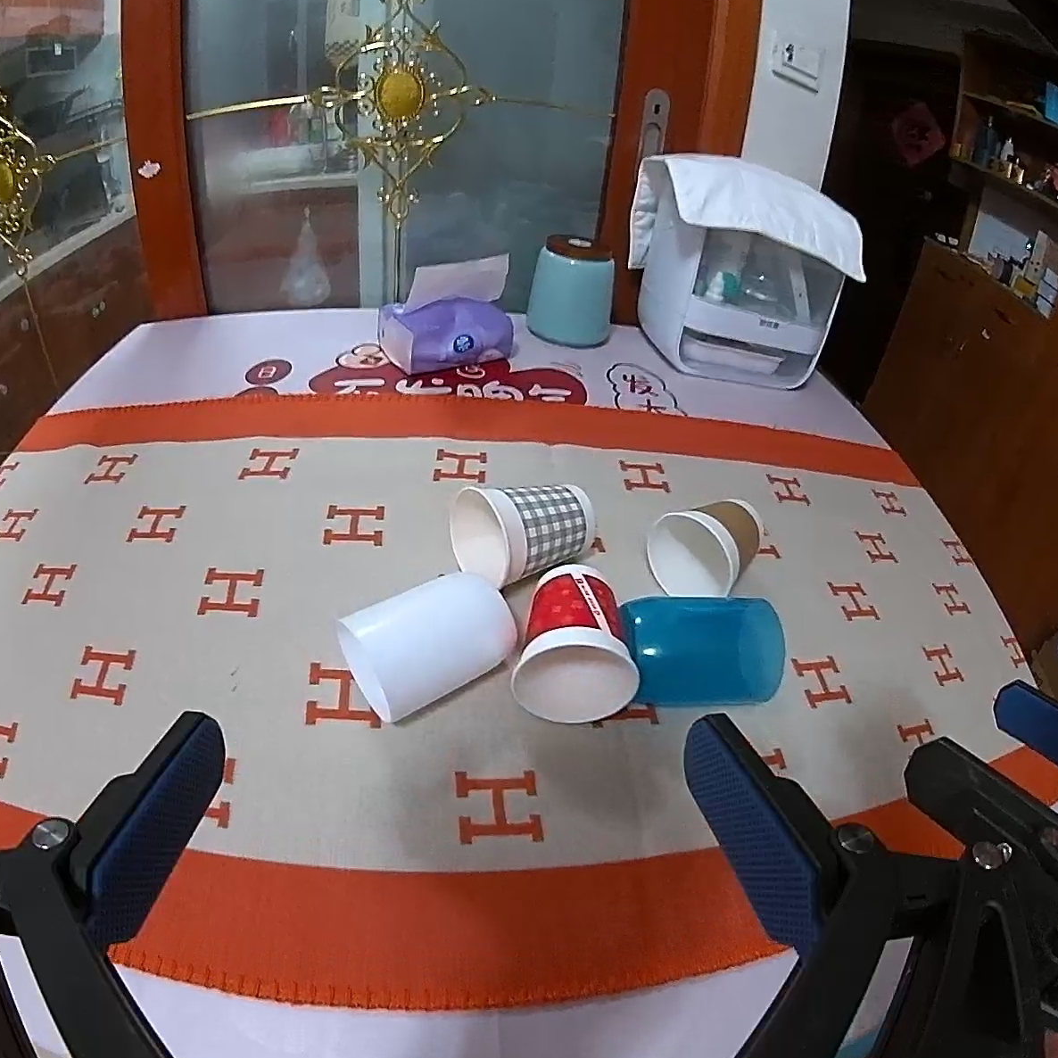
How much jaw opening does the white cup at (442,632) require (m)?
Answer:
~0.062m
What's the camera's distance to the teal jar (m)?
Answer:
~0.611m
depth from camera for the white cup at (442,632)
I need it in m.
Answer:
~0.298m
What's nearer the camera in this picture, the purple tissue pack at (458,330) or the red paper cup at (576,673)?
Answer:
the red paper cup
how far is the white cup at (442,632) from the red paper cup at (576,673) in real life
I need it in m.
Answer:
~0.079m
Quick question, how long is the white cup at (442,632) (m)?
Answer:
~0.100m
